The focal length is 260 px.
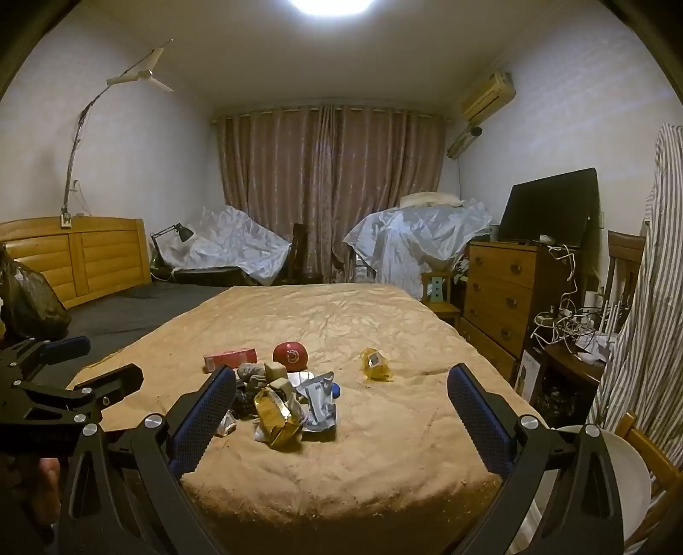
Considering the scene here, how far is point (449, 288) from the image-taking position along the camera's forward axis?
208.5cm

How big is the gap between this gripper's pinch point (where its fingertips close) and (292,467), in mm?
227

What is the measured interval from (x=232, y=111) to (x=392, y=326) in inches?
119.66

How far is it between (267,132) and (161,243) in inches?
65.33

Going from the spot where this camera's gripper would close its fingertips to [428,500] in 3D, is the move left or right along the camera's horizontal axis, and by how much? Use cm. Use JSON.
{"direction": "right", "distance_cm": 11.0}

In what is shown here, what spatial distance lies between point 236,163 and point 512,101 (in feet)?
9.255

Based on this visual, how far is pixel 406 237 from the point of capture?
208.0 centimetres

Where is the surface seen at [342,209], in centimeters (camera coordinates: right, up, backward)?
(1.4, 84.6, -266.3)

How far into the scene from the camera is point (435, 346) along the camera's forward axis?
2.273ft

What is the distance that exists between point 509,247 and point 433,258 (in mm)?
817

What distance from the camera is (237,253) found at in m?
2.200

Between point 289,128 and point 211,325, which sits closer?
point 211,325

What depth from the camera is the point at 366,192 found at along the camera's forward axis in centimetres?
264.2

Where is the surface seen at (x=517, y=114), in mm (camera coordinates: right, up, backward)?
(1403, 1406, -1370)

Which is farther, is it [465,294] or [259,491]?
[465,294]

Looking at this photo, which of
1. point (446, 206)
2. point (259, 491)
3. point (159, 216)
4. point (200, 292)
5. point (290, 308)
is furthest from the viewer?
point (446, 206)

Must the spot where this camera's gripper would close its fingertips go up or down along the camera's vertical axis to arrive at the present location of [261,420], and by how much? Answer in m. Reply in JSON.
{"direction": "down", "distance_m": 0.139}

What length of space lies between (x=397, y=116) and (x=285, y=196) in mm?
1596

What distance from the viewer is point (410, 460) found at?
1.008ft

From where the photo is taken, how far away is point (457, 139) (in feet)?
7.794

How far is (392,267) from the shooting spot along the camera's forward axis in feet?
6.906

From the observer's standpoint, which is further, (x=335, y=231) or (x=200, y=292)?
(x=335, y=231)

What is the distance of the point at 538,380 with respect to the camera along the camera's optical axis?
87.9 centimetres

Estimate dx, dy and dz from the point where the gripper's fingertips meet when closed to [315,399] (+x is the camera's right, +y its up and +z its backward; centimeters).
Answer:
(-3.9, -12.1, -22.5)

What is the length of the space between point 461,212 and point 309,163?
5.310 feet

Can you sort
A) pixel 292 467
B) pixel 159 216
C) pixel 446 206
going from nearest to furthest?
1. pixel 292 467
2. pixel 159 216
3. pixel 446 206

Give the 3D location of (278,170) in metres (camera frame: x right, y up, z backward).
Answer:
(-0.673, 1.288, -2.553)
